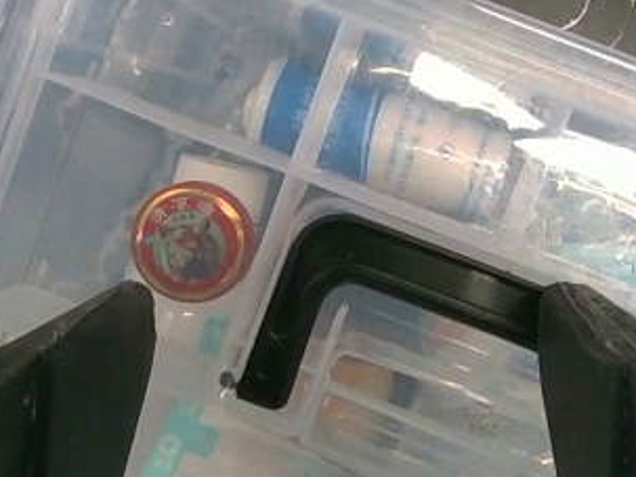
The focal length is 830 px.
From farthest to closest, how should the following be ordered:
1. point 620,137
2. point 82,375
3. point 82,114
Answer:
1. point 82,114
2. point 620,137
3. point 82,375

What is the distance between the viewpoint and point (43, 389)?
0.332ft

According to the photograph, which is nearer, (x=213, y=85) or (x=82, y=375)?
(x=82, y=375)

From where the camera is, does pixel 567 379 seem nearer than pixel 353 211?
Yes

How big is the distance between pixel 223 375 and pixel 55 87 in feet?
0.212

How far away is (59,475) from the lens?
0.107 metres

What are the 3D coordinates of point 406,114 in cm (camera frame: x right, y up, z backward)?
(1.6, 2.3, -15.1)

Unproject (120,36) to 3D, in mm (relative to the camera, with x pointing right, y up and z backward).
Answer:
(-37, 39, -160)

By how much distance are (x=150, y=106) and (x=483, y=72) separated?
0.064 meters

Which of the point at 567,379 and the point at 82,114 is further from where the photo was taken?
the point at 82,114

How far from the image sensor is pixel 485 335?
5.95 inches

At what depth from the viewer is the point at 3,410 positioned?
91 millimetres

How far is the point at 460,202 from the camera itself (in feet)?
0.494

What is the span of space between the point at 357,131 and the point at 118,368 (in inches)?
2.32

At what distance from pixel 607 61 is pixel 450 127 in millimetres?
32

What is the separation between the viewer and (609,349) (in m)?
0.106

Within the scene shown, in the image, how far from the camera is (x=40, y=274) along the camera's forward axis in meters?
0.174

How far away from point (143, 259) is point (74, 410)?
0.070 metres

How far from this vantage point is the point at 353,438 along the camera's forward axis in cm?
16.0

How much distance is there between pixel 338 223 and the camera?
0.500ft

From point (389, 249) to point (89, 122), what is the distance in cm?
6.5

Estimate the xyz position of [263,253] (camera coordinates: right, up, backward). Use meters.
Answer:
(-0.010, -0.003, -0.157)

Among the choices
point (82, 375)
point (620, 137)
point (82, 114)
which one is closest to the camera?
point (82, 375)
